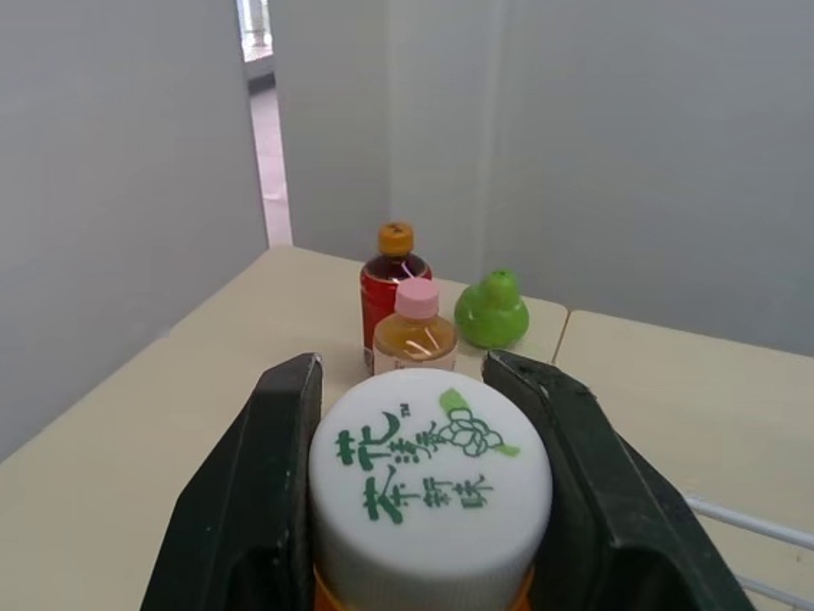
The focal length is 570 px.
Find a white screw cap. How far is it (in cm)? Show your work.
Location: (432, 476)
Edges: (310, 458), (537, 548)
Apparent size = √((537 - 310)² + (548 - 458)²) = 244 px
True size ≈ 2.9 cm
Depth = focal length × true size / apparent size = 570 × 2.9 / 244 = 6.8 cm
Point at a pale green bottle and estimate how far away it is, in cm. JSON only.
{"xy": [492, 315], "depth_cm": 51.5}
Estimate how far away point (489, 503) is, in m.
0.07
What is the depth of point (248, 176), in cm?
85.7
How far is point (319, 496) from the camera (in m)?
0.07
